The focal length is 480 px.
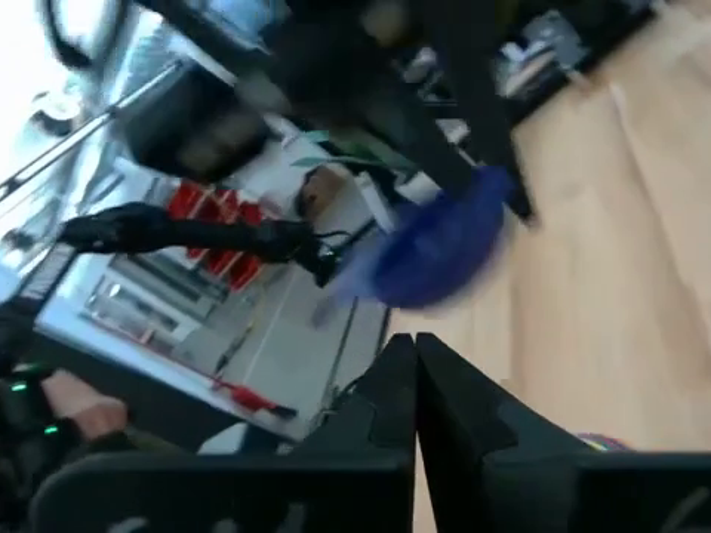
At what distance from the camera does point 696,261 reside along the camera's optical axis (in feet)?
0.976

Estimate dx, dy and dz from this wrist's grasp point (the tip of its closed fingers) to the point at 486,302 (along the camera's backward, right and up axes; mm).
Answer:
(-355, 114, -17)

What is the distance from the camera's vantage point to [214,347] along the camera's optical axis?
3889 millimetres

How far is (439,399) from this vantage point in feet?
0.265

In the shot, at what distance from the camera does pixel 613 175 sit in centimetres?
42.1

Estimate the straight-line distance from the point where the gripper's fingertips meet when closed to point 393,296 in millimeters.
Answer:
41

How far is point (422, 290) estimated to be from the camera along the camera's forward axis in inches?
5.68

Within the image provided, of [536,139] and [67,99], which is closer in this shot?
[536,139]

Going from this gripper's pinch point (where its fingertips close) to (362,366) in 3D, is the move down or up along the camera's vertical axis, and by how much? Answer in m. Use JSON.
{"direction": "down", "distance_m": 0.498}

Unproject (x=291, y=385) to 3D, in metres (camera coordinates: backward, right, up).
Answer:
(-3.188, -0.423, -0.788)

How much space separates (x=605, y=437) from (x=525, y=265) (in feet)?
0.662

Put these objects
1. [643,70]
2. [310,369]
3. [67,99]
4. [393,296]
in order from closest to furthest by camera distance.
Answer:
[393,296] → [643,70] → [310,369] → [67,99]

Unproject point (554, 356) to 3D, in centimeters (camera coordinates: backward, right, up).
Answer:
(-35.0, 14.7, -6.6)

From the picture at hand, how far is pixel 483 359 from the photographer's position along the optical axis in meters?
0.416

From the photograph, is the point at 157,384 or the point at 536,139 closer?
the point at 536,139

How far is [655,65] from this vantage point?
472 millimetres

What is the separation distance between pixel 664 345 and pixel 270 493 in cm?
31.4

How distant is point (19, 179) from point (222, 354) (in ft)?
6.226

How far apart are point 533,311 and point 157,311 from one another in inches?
154.66

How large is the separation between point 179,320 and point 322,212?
2071 mm

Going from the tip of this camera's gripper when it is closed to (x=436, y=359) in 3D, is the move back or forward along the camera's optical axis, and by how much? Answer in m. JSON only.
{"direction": "back", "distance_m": 0.019}

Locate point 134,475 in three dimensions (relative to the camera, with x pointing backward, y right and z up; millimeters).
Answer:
(-35, -16, -15)

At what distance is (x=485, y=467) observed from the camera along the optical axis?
6.1 centimetres

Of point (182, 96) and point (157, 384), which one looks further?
point (157, 384)

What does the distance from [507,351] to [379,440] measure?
1.182ft

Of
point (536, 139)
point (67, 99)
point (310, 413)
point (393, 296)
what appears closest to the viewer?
point (393, 296)

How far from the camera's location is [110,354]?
8.025ft
